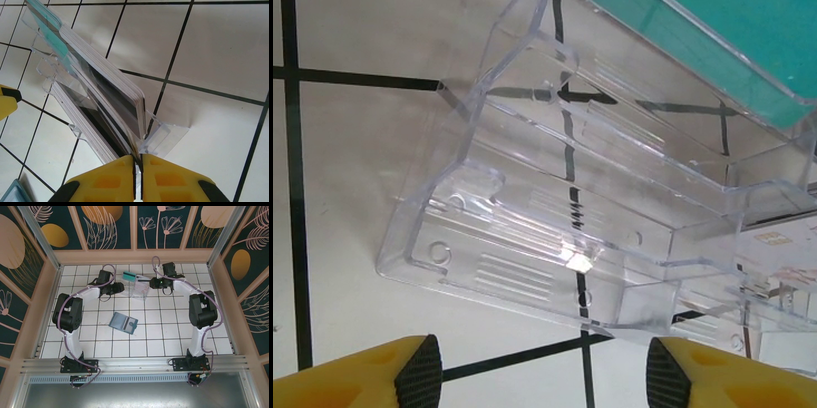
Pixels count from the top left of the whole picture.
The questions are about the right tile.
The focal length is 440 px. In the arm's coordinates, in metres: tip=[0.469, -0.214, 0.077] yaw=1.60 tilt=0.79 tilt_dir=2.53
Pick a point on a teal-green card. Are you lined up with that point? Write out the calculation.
Teal-green card: pixel (740, 4)
Going straight down, the gripper lands at: (439, 320)
Offset right in the image ≈ 0.042 m
Offset up in the image ≈ 0.083 m
Image right, in the arm's axes = (cos(yaw), sin(yaw)) = (cos(1.60), sin(1.60)) = (-0.029, 1.000)
Image up, in the arm's axes = (-sin(yaw), cos(yaw)) = (-1.000, -0.029)
Move = offset right * image right + offset up * image up = 0.042 * (-0.029, 1.000) + 0.083 * (-1.000, -0.029) = (-0.084, 0.040) m
New position = tip + move = (0.469, -0.214) + (-0.084, 0.040) = (0.385, -0.174) m
Length of the move = sqrt((-0.084)^2 + 0.040^2) = 0.093 m
Lined up (within 0.02 m)? 0.093 >= 0.02, so no
